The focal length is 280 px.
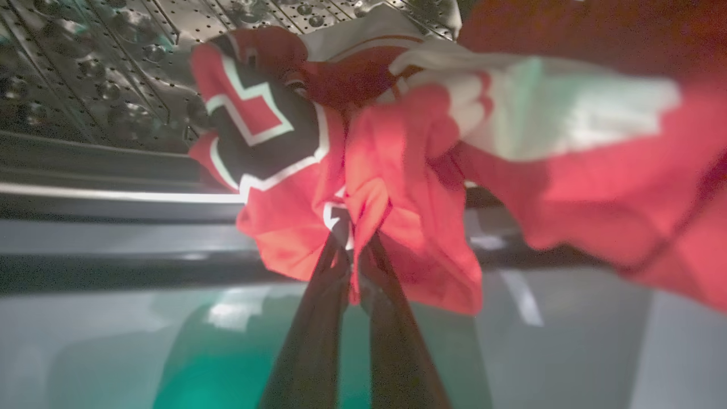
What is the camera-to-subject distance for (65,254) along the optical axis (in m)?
0.123

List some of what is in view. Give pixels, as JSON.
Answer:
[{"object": "clothes", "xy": [409, 187]}]
